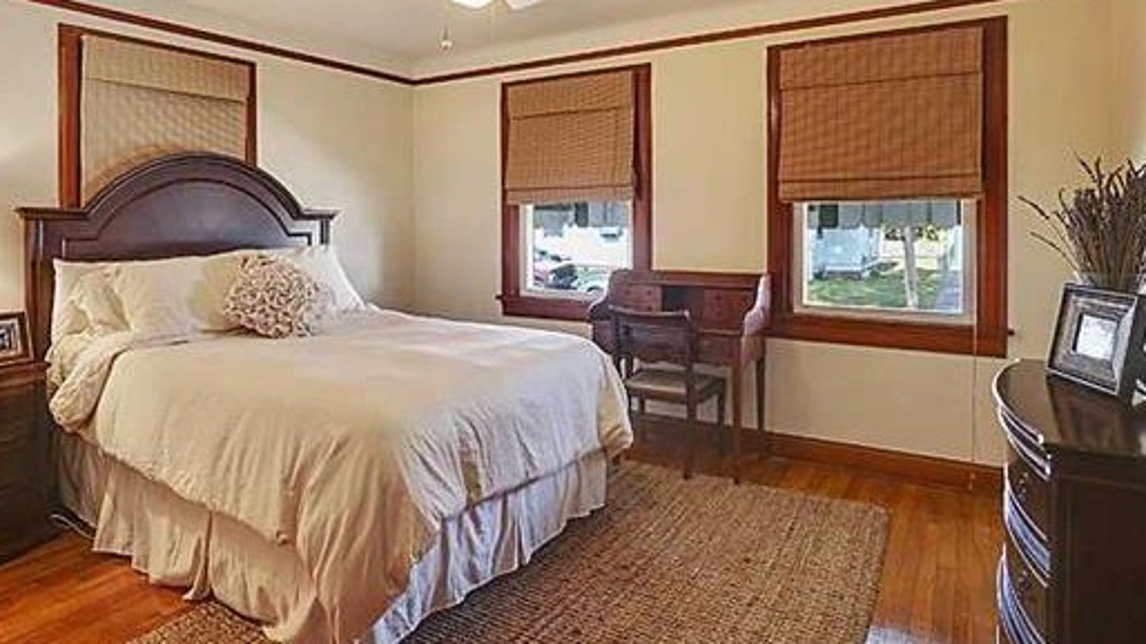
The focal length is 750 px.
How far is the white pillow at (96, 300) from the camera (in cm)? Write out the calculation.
Endpoints: (88, 270), (106, 333)
True size ~ 28.7 cm
Apparent size = sqrt((106 - 88)**2 + (333 - 270)**2) = 66 px
Distance = focal length * true size / apparent size = 750 * 28.7 / 66 = 326.1 cm
